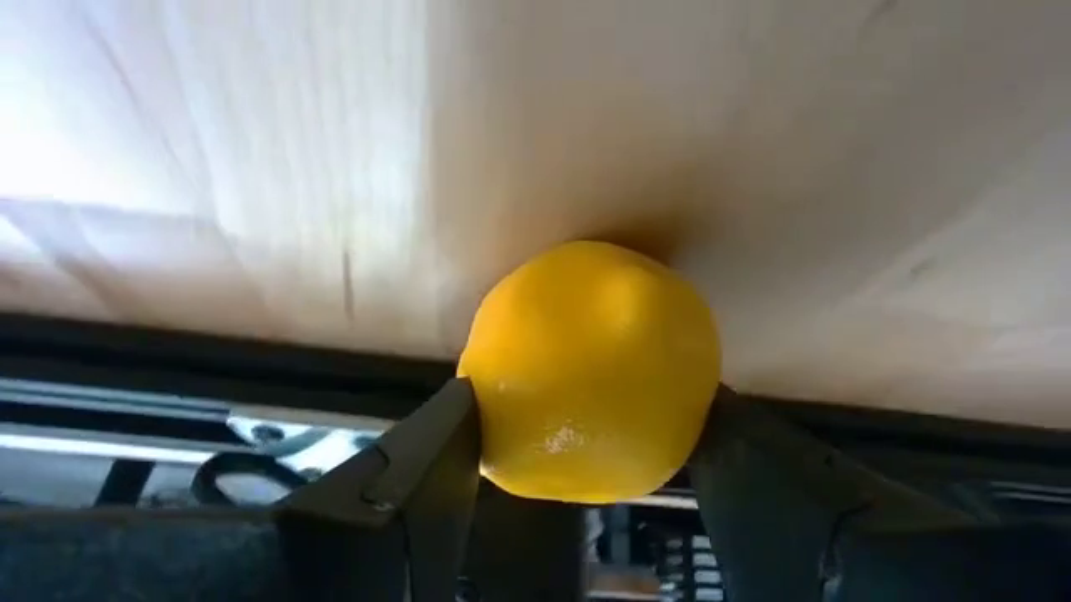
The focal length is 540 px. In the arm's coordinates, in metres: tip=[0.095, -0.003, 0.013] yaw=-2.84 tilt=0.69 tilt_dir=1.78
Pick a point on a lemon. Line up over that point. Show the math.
Lemon: pixel (589, 368)
Where the gripper would land: (595, 280)
Error right in the image ≈ -0.002 m
Error up in the image ≈ 0.024 m (measured in the arm's xy plane; from this camera angle, the point appears below the landing spot)
Image right, in the arm's axes = (cos(yaw), sin(yaw)) = (cos(-2.84), sin(-2.84)) = (-0.955, -0.297)
Image up, in the arm's axes = (-sin(yaw), cos(yaw)) = (0.297, -0.955)
Move = error right * image right + error up * image up = -0.002 * (-0.955, -0.297) + 0.024 * (0.297, -0.955) = (0.009, -0.022) m
Goal = tip + move = (0.095, -0.003) + (0.009, -0.022) = (0.104, -0.025) m
Length of the move = sqrt(0.009^2 + (-0.022)^2) = 0.024 m
Lined up before the move (within 0.02 m)? 0.024 >= 0.02, so no
